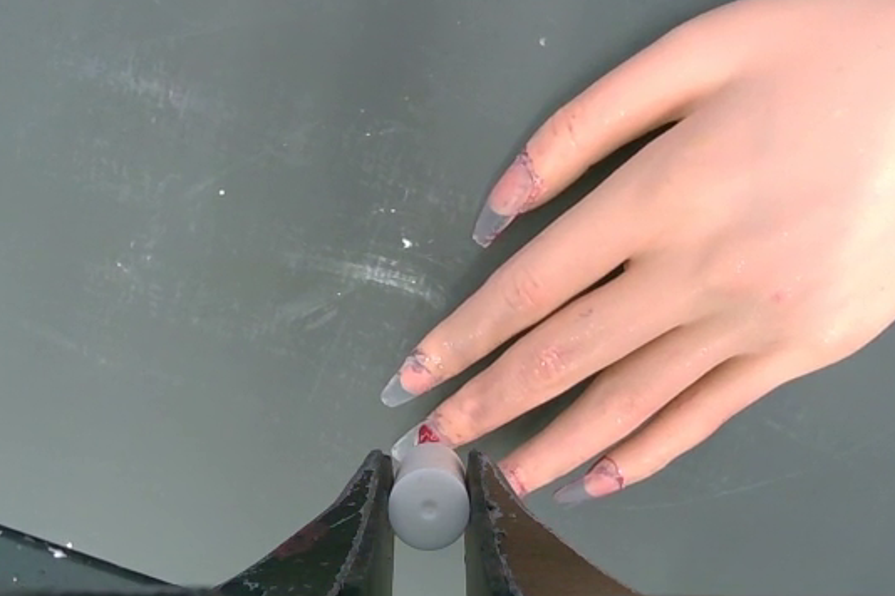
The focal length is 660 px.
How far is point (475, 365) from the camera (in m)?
0.193
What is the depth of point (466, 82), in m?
0.175
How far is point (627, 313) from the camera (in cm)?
15.5
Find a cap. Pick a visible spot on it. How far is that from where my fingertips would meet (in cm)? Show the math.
Where the fingertips would meet: pixel (434, 464), depth ~ 14.9 cm
Cap: pixel (428, 501), depth ~ 12.0 cm
Ahead = object depth - fingertip depth = 12.0 - 14.9 = -2.9 cm
Right of the fingertips ~ 0.0 cm
Down from the fingertips ~ 0.3 cm
Straight-line distance = sqrt(ahead**2 + right**2 + down**2) = sqrt((-2.9)**2 + 0.0**2 + 0.3**2) = 2.9 cm
